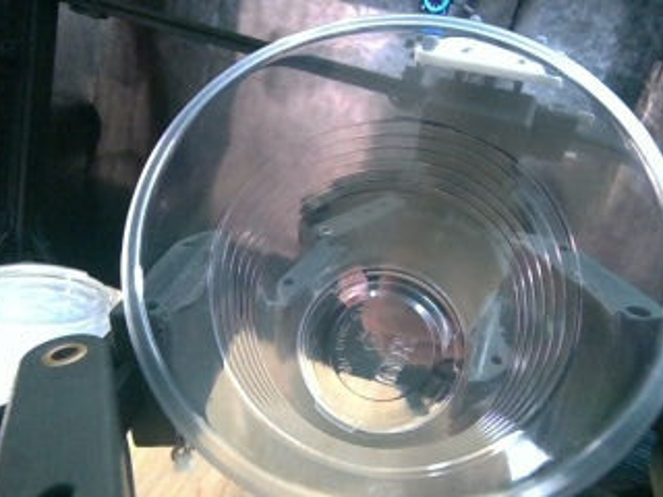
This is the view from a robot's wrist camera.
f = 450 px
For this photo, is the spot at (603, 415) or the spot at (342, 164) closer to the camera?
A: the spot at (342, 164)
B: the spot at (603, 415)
B: the spot at (603, 415)

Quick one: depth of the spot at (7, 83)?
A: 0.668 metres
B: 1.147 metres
B: 1.147 metres

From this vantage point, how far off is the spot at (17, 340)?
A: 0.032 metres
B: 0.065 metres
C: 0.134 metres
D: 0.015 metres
C: 0.134 metres

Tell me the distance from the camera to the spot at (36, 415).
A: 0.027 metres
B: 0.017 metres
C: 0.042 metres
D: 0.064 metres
D: 0.064 metres

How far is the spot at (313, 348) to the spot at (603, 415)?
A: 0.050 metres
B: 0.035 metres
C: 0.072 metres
C: 0.072 metres

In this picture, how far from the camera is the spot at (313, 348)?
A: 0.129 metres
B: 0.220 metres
A: 0.129 metres

